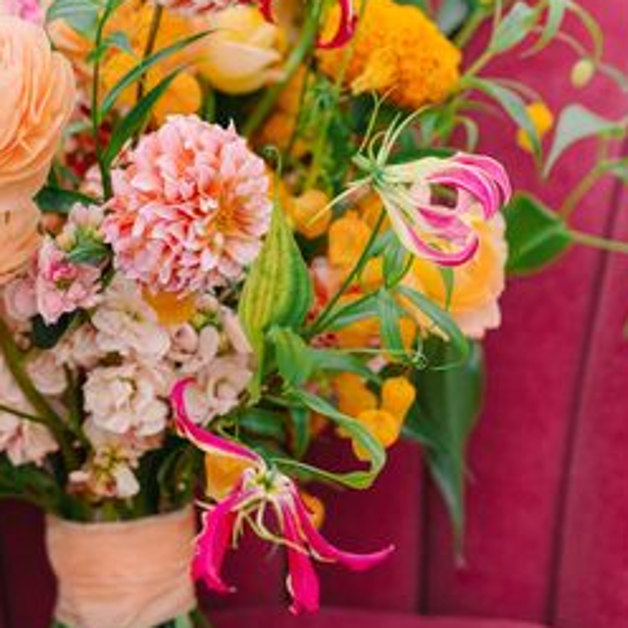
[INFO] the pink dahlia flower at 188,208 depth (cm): 88.0
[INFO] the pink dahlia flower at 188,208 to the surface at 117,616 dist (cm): 22.5
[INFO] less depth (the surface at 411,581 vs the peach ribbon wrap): peach ribbon wrap
